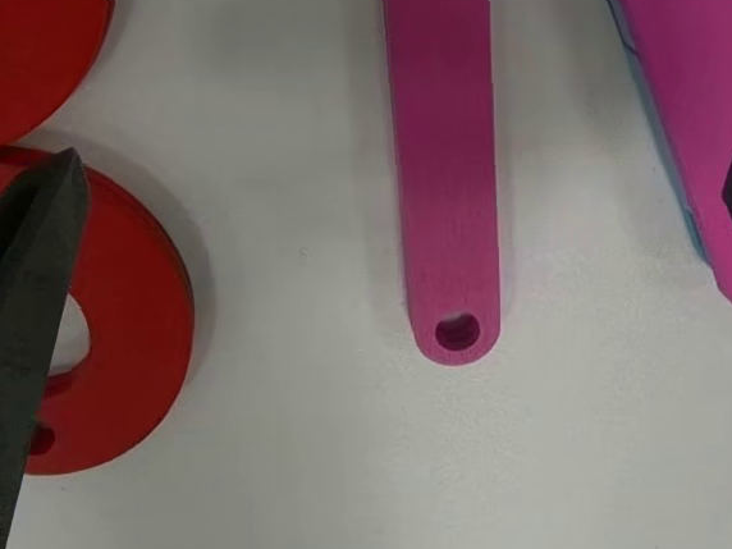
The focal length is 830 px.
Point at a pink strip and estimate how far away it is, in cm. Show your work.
Location: (442, 51)
Edges: (388, 61), (492, 57)
Size in pixels = √((492 − 388)² + (61 − 57)²) = 104 px
Real size ≈ 1.9 cm
Depth = focal length × real size / size in pixels = 830 × 1.9 / 104 = 15.2 cm
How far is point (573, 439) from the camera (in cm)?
18.9
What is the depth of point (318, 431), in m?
0.184
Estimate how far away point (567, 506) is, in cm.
19.6
